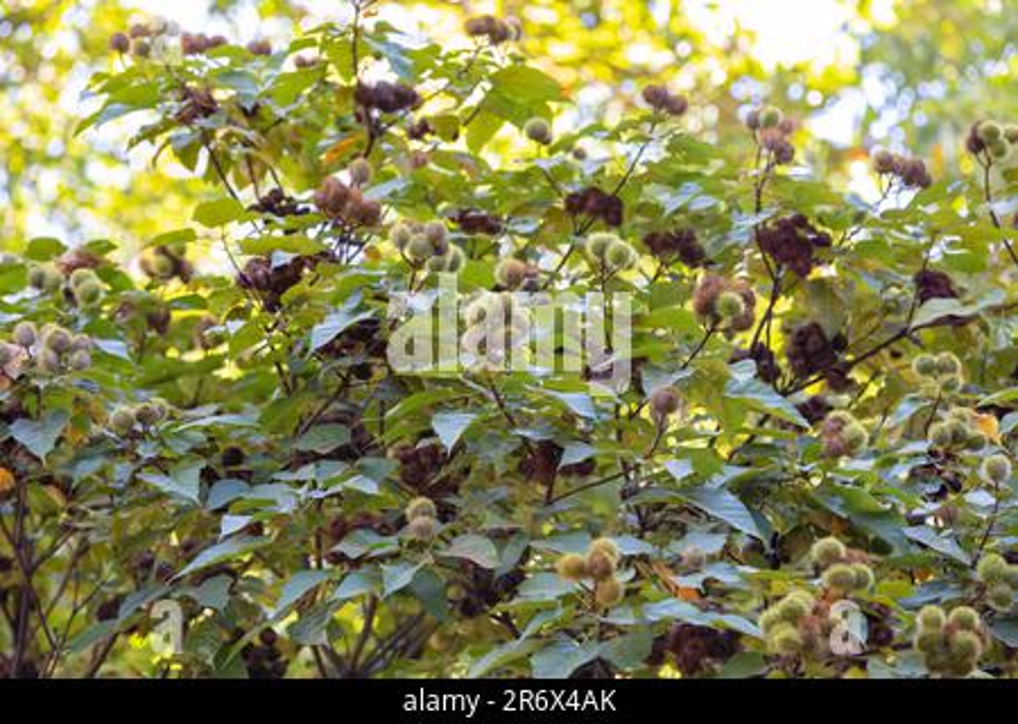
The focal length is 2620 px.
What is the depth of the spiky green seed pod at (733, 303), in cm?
279.7
